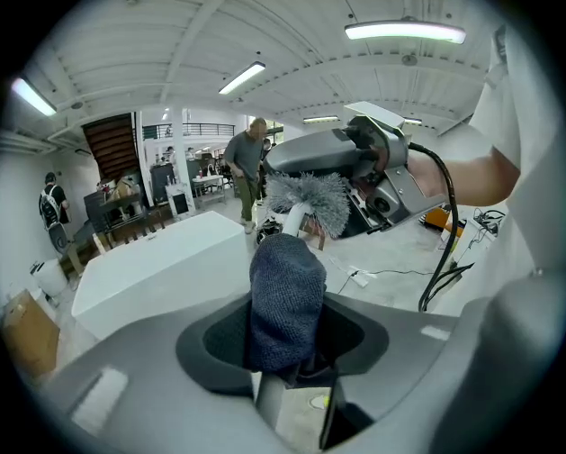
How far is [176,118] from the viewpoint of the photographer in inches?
80.90

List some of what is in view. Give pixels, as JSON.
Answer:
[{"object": "cloth", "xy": [286, 298]}]

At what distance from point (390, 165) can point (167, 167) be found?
3.759 m

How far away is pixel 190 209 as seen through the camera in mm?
2610

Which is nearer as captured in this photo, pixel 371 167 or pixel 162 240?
pixel 371 167

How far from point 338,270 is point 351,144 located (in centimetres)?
157.1

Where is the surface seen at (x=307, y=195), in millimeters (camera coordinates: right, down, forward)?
(20, -27, 110)

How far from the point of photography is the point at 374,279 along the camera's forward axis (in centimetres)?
127.7

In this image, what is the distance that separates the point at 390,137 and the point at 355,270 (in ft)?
5.325

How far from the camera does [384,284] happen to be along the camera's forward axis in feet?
3.953

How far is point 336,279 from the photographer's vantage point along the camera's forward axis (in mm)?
1330

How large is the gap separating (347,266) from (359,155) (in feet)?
5.411

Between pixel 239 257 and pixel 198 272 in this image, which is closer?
pixel 198 272

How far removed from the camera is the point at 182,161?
96.30 inches

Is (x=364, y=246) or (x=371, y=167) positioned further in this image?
(x=364, y=246)

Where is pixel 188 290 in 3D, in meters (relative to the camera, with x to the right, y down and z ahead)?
(-0.690, 0.465, 0.824)

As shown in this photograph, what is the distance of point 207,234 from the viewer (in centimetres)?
103.0

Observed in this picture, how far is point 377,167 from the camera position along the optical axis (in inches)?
4.30
